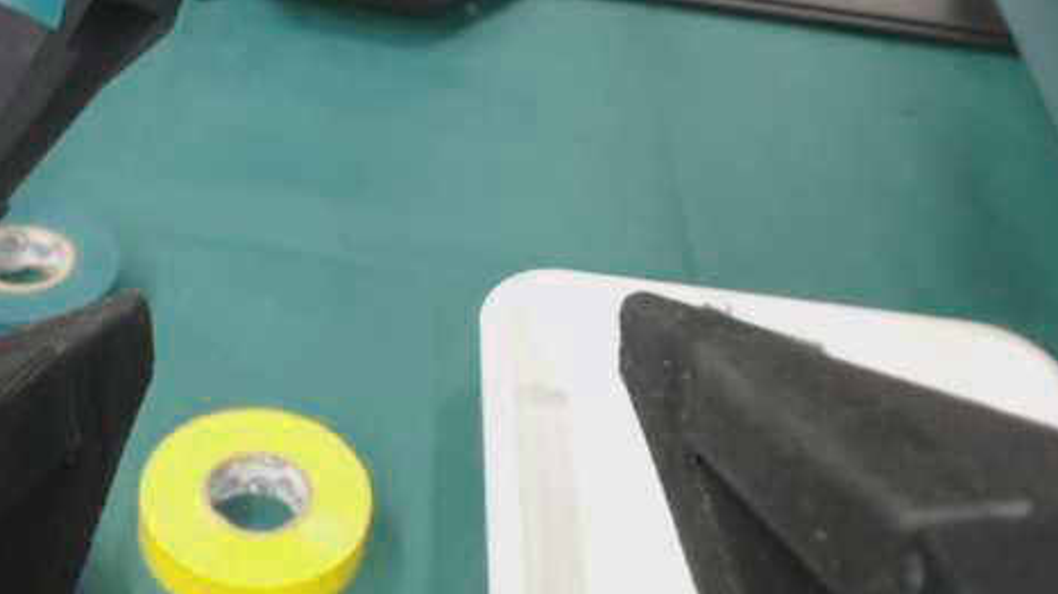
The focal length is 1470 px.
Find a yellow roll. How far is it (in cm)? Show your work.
Location: (234, 574)
Edge pixels: (141, 515), (370, 515)
Span in the image = 370 - 141 = 229 px
True span ≈ 7.1 cm
Distance from the camera = focal length · true span / span in the image = 1470 · 7.1 / 229 = 45.6 cm
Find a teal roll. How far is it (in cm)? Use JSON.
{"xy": [48, 261], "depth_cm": 53.9}
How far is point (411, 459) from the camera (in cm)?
50.6
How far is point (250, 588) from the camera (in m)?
0.44
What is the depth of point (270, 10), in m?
0.72
